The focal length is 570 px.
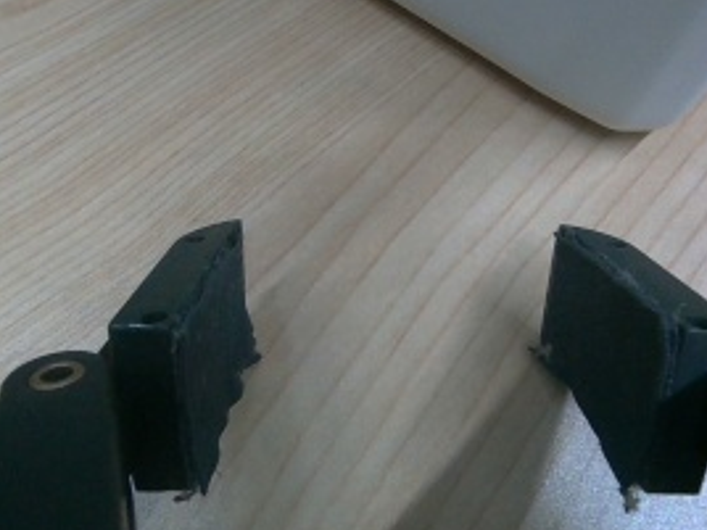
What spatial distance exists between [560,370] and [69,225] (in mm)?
99

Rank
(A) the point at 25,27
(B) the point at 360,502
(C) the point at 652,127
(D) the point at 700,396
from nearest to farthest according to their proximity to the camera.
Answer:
(D) the point at 700,396 → (B) the point at 360,502 → (C) the point at 652,127 → (A) the point at 25,27

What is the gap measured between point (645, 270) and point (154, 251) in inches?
3.46

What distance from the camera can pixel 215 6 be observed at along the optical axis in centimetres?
14.9

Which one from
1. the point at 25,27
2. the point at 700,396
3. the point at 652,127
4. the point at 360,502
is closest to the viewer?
the point at 700,396

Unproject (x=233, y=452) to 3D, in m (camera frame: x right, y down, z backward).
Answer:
(-0.020, 0.032, -0.098)

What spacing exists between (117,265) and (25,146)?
0.040 m

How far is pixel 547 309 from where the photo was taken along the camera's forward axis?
0.309 feet

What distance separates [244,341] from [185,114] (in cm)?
6.2

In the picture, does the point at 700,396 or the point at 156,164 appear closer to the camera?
the point at 700,396

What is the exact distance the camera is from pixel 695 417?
7.0 cm

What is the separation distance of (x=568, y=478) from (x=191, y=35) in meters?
0.131

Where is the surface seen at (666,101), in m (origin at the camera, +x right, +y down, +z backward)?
(0.062, -0.033, -0.113)

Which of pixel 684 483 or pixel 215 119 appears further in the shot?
pixel 215 119

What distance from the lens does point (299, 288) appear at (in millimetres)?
112

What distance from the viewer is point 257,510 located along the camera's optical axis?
0.094 metres

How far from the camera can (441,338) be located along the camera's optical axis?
0.354ft

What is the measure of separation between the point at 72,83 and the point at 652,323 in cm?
13.3

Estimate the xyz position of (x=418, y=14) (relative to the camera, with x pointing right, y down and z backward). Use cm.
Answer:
(1.6, -6.2, -14.0)

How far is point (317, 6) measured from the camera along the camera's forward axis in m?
0.150

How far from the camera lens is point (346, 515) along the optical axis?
0.093 m

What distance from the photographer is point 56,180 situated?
0.402 ft
